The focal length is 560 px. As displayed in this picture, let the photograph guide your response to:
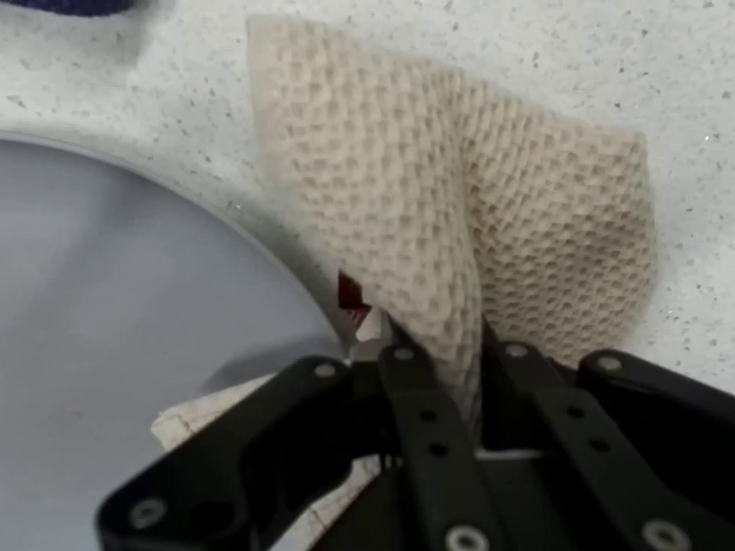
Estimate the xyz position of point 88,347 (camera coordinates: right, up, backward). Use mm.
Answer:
(-115, -30, -224)

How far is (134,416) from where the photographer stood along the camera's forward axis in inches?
9.48

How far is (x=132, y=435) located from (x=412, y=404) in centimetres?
19.1

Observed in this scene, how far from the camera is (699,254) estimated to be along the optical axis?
0.219 m

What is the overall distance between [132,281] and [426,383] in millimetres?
141

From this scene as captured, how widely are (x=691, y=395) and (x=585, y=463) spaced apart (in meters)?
0.041

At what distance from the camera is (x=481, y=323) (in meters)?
0.138

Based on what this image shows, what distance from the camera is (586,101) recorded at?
0.191 meters

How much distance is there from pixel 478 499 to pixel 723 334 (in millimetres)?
203

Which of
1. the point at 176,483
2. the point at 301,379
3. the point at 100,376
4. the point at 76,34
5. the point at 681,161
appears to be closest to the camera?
the point at 176,483

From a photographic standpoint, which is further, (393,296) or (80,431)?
(80,431)

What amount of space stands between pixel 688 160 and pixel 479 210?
0.318 feet

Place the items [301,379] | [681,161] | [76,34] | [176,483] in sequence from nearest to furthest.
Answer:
[176,483] → [301,379] → [76,34] → [681,161]

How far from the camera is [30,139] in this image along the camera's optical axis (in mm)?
171

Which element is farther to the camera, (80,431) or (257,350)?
(80,431)

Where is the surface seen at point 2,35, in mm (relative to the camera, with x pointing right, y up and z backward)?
(-118, 78, -172)

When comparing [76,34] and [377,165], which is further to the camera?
[76,34]

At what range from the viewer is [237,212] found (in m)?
0.204

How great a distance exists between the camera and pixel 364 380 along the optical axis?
125 millimetres

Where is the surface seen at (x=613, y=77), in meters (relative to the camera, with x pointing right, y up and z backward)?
(0.080, 0.065, -0.188)

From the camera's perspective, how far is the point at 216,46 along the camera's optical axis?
0.177 m

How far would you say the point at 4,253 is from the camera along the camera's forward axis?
20.3 centimetres

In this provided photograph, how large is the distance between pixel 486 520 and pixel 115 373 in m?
0.199
